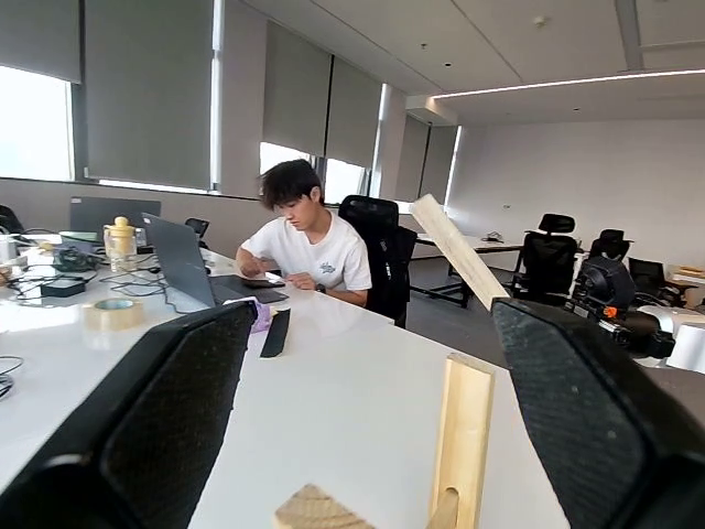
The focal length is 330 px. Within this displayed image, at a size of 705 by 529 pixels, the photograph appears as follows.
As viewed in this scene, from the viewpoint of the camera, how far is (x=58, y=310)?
82.8 cm

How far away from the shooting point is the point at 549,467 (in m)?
0.069

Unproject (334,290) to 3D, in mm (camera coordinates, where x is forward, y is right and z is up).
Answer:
(1286, -110, -15)

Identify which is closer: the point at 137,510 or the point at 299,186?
the point at 137,510

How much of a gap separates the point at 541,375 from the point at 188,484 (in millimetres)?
74

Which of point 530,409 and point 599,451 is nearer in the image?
point 599,451

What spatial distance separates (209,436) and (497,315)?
0.080 metres

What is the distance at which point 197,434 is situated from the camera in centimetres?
6.8

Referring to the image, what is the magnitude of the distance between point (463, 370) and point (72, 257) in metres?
1.308

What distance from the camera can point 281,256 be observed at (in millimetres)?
1296

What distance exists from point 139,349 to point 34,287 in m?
1.243

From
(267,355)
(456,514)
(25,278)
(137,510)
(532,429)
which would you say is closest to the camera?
(137,510)

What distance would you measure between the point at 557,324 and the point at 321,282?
4.039 feet

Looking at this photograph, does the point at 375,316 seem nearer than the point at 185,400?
No

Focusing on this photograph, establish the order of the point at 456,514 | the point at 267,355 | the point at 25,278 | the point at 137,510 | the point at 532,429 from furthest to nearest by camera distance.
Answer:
the point at 25,278 → the point at 267,355 → the point at 456,514 → the point at 532,429 → the point at 137,510

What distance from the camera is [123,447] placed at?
49mm

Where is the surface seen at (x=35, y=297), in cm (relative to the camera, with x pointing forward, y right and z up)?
(88.3, -86.8, -2.8)

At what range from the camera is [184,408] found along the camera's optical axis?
0.064 meters

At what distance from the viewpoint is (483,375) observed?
251mm

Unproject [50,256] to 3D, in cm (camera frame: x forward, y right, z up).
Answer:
(117.0, -109.7, 10.6)

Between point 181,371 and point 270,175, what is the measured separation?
3.765 feet

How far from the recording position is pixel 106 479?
0.151 ft

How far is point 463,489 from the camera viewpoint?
0.259 m
